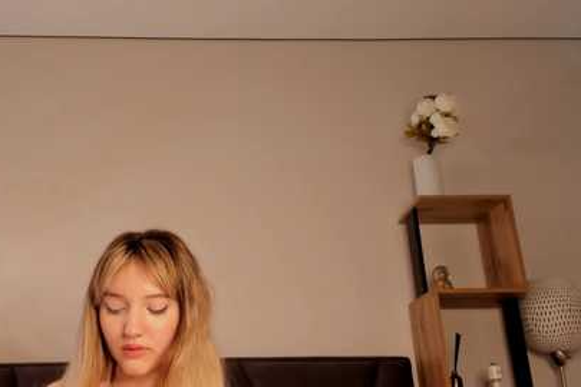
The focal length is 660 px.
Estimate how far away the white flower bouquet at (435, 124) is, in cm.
238.9
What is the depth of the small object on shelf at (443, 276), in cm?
223.1
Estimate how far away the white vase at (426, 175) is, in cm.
235.0
